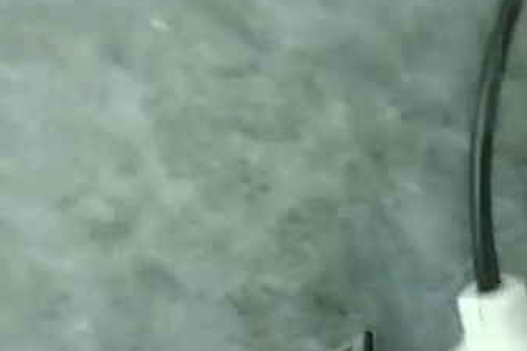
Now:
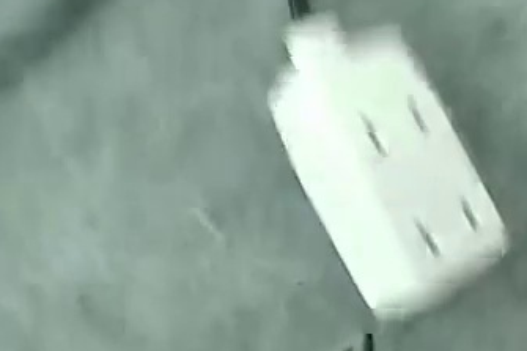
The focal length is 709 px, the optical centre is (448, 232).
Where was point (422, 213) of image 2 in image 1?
moved
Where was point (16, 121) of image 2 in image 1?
out of view
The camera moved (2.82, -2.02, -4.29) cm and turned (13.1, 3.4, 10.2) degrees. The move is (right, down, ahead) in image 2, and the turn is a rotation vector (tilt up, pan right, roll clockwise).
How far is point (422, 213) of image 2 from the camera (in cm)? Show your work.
Match in image 1: it moved, so can't triangulate
Depth by eye ≈ 14.3 cm
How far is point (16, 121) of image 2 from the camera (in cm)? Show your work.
Match in image 1: out of view, so can't triangulate
Depth by eye ≈ 14.6 cm
